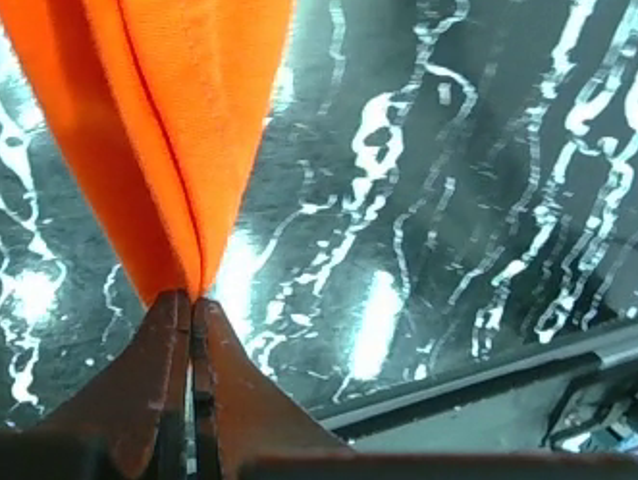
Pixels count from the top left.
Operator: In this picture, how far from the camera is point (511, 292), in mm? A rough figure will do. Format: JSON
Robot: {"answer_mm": 476}
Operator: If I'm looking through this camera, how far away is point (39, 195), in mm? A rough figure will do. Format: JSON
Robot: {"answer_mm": 264}
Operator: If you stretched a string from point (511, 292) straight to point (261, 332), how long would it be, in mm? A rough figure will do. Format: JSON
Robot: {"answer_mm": 175}
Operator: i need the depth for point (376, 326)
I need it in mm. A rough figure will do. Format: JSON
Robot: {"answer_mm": 426}
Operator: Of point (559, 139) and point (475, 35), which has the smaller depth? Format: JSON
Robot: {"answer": "point (475, 35)"}
